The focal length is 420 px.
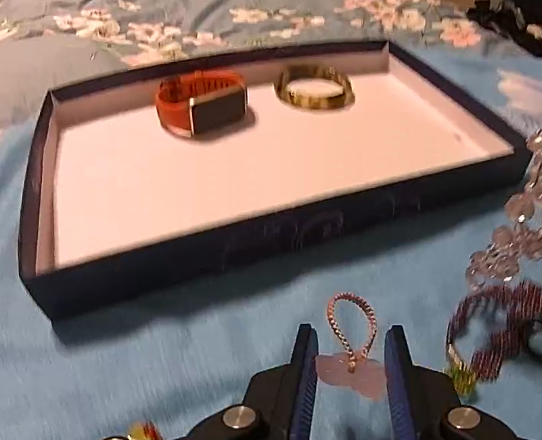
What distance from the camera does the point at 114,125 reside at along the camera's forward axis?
0.287 meters

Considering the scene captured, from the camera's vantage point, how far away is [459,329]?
169 mm

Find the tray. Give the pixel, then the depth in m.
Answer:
(277, 238), 0.191 m

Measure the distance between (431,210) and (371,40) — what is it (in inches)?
7.83

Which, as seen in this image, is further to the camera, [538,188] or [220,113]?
[220,113]

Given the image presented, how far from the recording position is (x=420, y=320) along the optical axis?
0.174 meters

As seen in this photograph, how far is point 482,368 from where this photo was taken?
0.153m

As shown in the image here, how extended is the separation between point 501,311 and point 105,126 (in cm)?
28.0

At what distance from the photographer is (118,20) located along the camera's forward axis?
2.338 feet

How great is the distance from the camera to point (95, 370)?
15.5 centimetres

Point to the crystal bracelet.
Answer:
(521, 232)

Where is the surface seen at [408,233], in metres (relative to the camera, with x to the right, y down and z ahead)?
(0.073, 0.007, 0.213)

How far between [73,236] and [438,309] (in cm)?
19.0

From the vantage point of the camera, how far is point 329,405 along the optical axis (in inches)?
5.75

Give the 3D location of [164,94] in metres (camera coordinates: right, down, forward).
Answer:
(-0.081, -0.091, 0.292)

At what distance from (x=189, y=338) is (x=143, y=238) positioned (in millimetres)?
65

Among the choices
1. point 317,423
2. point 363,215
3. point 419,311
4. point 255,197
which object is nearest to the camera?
point 317,423

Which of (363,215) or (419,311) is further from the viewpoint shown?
(363,215)

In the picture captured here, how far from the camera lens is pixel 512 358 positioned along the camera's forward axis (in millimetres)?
156

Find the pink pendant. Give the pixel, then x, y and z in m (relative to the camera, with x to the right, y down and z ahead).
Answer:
(354, 378), at (0.025, 0.050, 0.122)
